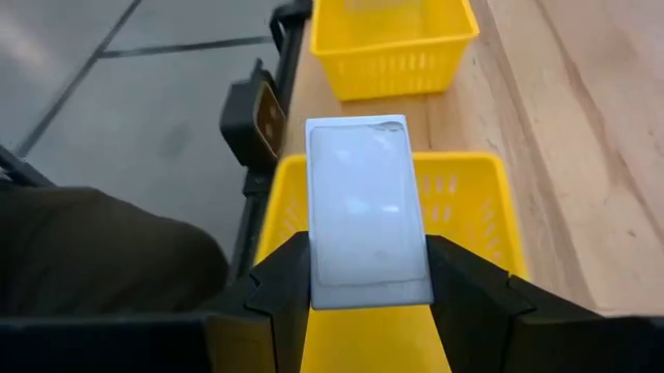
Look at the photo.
- point (171, 81) camera distance: 158.1 cm
- distance camera to point (593, 233): 19.1 cm
- deeper of point (183, 45) and point (297, 58): point (183, 45)
- distance point (192, 203) to point (183, 45): 102.5 cm
- point (221, 177) distance to camera: 117.8 cm
- point (147, 78) depth (from camera): 162.7 cm
